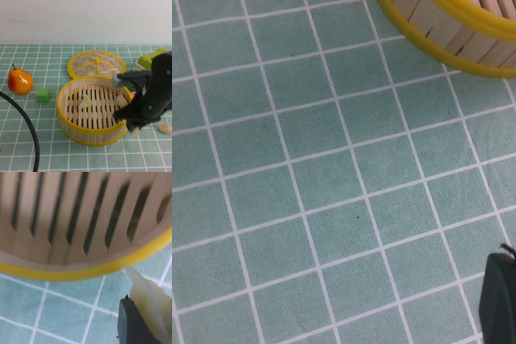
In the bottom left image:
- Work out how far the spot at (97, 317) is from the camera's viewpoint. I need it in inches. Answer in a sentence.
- The estimated depth of the spot at (97, 317) from the camera is 8.2 in.
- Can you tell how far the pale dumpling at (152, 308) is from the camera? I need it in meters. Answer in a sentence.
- Looking through the camera, the pale dumpling at (152, 308) is about 0.106 m away.
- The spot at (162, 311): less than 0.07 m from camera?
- No.
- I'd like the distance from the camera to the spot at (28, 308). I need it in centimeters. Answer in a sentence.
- From the viewpoint of this photo, the spot at (28, 308) is 20.5 cm away.
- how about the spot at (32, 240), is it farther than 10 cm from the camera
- Yes.
